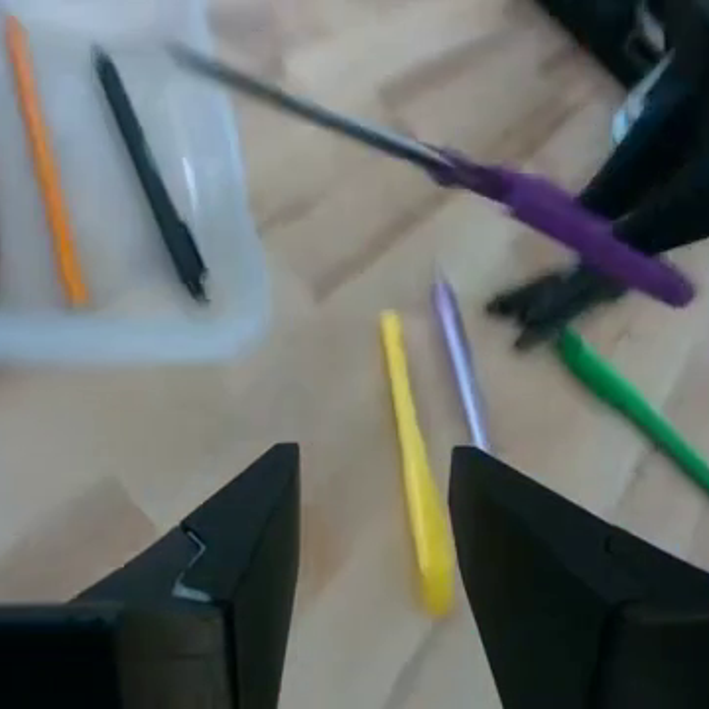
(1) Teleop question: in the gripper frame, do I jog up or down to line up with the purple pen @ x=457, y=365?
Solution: down
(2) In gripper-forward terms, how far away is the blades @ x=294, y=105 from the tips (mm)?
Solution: 295 mm
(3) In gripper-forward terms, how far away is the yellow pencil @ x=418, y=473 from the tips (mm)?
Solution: 152 mm
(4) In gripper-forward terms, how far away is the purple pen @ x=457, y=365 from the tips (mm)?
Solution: 206 mm
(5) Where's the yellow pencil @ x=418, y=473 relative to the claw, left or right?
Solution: right
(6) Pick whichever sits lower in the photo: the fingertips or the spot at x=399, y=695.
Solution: the spot at x=399, y=695
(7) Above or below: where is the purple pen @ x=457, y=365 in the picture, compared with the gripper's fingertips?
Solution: above
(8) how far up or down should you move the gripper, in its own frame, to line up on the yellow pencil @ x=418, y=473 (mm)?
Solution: down: 88 mm
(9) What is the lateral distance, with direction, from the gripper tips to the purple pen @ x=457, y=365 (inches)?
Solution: right: 2 in
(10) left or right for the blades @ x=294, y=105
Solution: left
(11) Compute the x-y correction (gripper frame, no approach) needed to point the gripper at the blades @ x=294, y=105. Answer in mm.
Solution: left: 25 mm, then up: 69 mm
